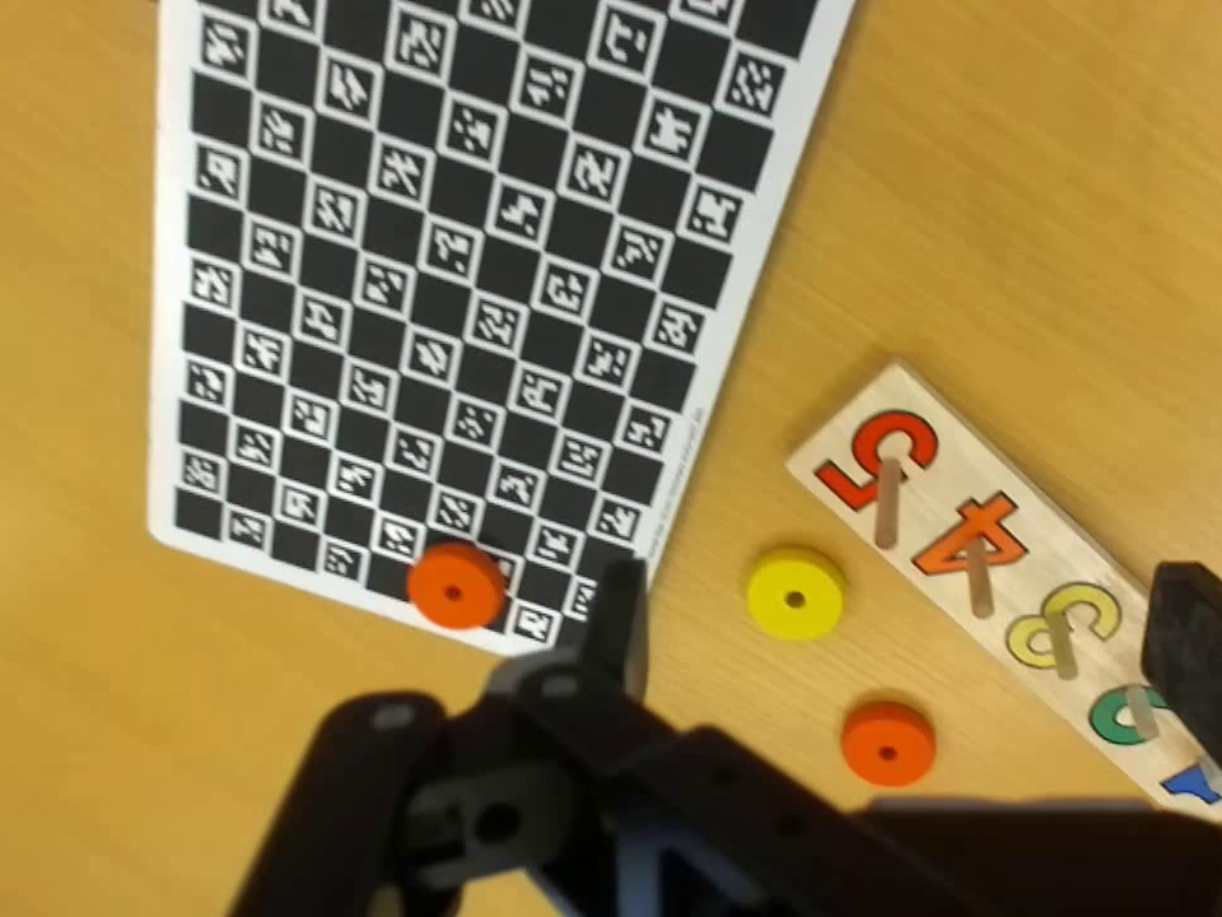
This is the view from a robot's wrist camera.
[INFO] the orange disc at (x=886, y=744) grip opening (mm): 37
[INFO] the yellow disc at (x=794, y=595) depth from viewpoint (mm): 353
